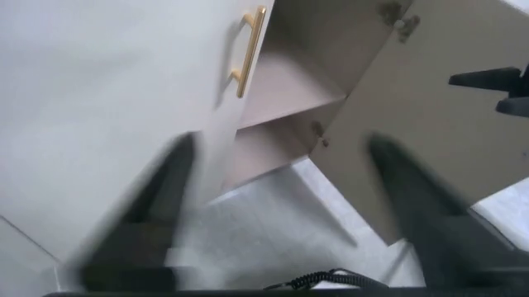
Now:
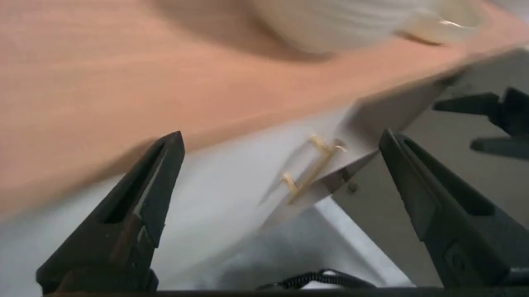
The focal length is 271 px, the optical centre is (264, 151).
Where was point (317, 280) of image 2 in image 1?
[328, 279]
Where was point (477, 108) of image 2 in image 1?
[506, 84]
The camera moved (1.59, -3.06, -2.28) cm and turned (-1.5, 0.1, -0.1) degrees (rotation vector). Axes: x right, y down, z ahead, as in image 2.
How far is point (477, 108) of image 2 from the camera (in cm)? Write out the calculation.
Same point in image 1: (506, 84)
Lens distortion: small
Corrected for the turn = (506, 84) rotated by (1.5, -0.1, 0.1) degrees = (507, 77)
Parallax in y = 77 - 108 = -31 px
Pixels from centre = 77 - 151 = -74 px
Depth = (focal length * move down - pixels from centre * move ahead) / parallax = (271 * (-3.06) - (-74) * (-2.28)) / (-31) = (-829.26 - 168.72) / (-31) = -997.98 / (-31) = 32.2 cm
